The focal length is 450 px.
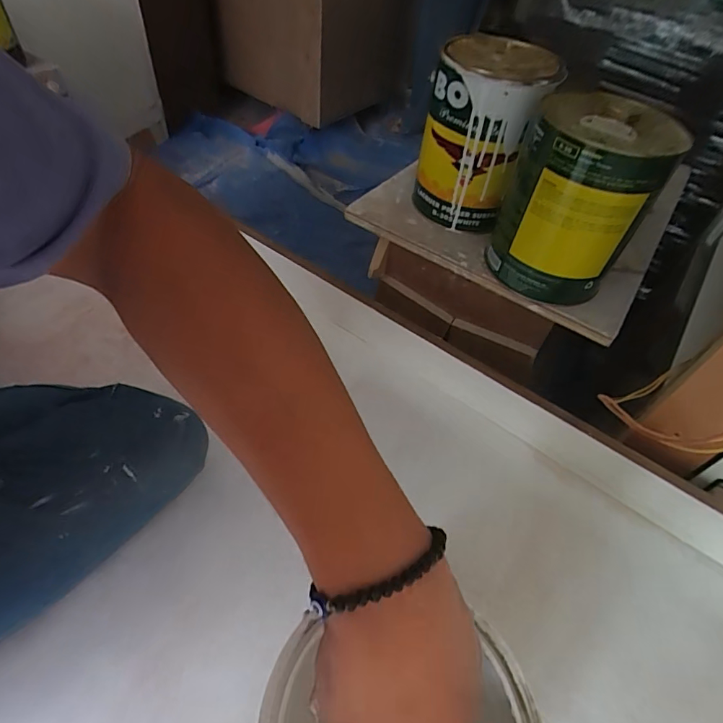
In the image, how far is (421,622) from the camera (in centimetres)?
17.8

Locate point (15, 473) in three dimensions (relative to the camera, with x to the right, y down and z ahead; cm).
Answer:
(-31.0, 10.0, 40.5)

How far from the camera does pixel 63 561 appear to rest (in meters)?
0.403

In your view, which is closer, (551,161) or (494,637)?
(494,637)

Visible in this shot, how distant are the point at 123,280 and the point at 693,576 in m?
0.657

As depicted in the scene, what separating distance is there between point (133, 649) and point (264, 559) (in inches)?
5.73

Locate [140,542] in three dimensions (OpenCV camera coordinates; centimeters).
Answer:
(-24.7, 20.3, 50.6)

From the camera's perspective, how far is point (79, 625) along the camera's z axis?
45.5cm

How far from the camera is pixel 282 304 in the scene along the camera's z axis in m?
0.231

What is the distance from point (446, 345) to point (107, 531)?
0.447 metres

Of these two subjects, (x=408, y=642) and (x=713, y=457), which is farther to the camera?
(x=713, y=457)

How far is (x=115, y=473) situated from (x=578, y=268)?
56.1cm

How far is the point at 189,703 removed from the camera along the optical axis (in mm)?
423

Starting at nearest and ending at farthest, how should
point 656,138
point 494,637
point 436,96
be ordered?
point 494,637, point 656,138, point 436,96

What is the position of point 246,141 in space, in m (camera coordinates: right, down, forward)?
(-0.444, -0.851, 1.750)

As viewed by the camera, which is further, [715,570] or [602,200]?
[715,570]

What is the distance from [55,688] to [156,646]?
0.290 feet

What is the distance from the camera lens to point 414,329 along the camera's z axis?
0.652 meters

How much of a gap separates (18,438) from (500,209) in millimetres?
638

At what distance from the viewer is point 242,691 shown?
1.414ft

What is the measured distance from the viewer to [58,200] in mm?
194

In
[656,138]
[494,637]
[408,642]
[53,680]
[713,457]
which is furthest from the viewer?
[713,457]

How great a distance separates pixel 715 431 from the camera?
0.509m
